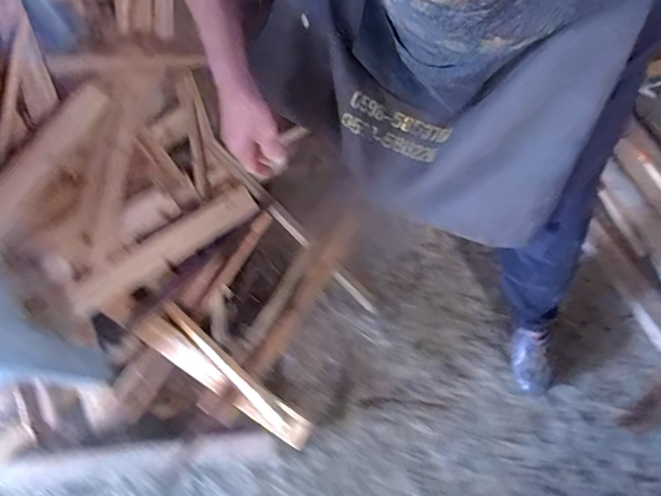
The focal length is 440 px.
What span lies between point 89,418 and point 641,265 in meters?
1.140

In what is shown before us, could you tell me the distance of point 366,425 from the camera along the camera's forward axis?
85.8cm

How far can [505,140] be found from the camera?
1.575ft

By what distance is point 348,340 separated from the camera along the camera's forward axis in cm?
91.9

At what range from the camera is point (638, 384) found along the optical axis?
0.863 m

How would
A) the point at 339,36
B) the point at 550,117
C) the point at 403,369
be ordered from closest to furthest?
the point at 550,117 < the point at 339,36 < the point at 403,369

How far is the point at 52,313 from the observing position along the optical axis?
31.08 inches

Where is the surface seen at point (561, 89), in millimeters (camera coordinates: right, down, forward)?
(228, -156, 437)

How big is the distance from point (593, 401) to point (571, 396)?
4.0 cm

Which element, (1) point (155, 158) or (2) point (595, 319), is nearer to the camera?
(1) point (155, 158)

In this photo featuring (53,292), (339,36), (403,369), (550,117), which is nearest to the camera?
(550,117)

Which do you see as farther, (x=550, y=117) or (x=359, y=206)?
(x=359, y=206)

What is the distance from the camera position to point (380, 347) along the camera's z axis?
917 mm

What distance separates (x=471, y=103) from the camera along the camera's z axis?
0.507 meters

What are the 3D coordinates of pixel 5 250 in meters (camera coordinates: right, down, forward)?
(-0.493, 0.004, 0.672)

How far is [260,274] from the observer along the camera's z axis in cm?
94.7

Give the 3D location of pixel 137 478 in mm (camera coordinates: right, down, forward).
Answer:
(-360, 430, 828)

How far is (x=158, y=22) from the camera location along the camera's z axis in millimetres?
1073

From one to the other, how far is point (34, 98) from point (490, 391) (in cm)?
101.6

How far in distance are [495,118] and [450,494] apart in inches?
26.76

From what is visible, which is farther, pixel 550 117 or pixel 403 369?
pixel 403 369

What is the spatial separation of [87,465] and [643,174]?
1.277m

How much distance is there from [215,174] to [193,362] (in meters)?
0.385
